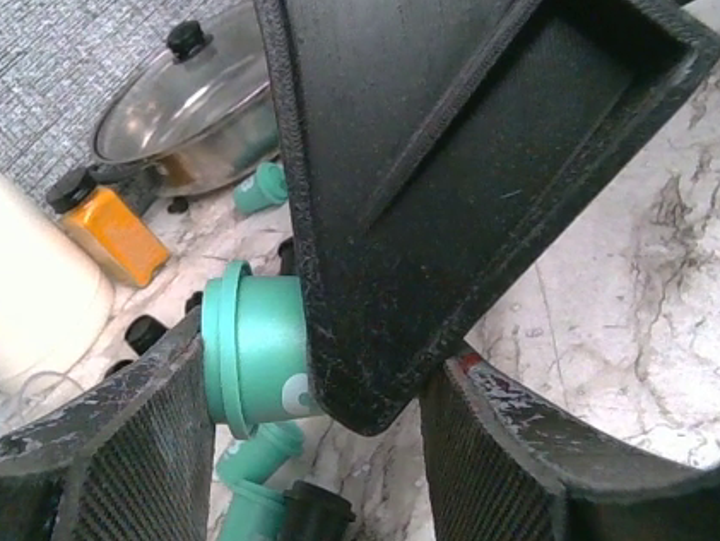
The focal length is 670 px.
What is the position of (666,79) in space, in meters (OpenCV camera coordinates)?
(0.044, -0.027, 0.097)

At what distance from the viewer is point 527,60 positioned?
103 millimetres

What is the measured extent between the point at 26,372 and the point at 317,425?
278 millimetres

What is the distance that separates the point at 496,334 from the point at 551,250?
62 millimetres

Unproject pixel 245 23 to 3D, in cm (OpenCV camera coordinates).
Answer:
(-12.1, -26.1, 69.3)

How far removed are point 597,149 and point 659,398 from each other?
234 millimetres

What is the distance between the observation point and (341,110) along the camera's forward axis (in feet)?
0.352

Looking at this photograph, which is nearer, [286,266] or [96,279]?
[286,266]

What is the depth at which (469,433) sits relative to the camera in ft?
0.309

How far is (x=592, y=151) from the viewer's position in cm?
10.4

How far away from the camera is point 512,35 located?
0.101 meters

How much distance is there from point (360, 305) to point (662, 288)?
271 mm

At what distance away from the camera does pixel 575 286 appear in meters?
0.365

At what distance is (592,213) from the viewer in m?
0.394

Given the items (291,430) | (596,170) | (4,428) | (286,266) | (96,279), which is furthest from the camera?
(96,279)

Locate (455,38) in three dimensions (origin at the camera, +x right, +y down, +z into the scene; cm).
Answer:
(1.5, -3.6, 10.3)

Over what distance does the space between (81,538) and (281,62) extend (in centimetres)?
7.1

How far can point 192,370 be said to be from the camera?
110mm

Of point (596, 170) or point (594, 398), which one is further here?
point (594, 398)

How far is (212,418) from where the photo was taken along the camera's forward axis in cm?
12.6

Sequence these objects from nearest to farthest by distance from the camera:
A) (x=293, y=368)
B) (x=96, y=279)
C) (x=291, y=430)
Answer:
(x=293, y=368) → (x=291, y=430) → (x=96, y=279)

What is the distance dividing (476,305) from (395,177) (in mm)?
26

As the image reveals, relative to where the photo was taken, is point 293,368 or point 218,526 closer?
point 293,368
